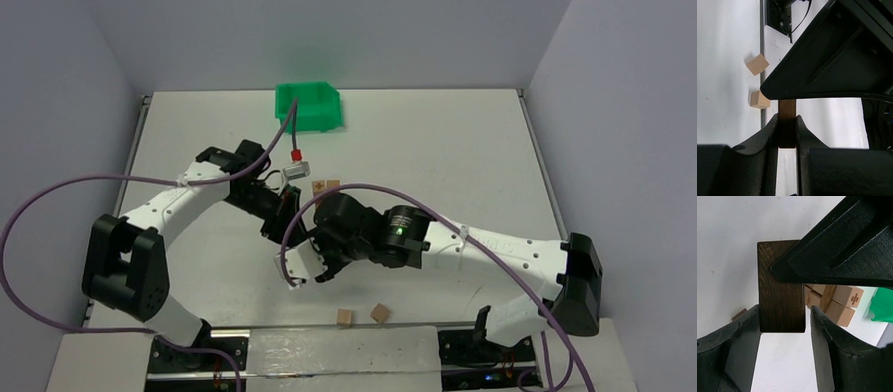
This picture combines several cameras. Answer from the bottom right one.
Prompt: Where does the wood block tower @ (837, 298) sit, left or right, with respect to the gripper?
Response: Right

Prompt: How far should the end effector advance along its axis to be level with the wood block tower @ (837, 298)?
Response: 98 mm

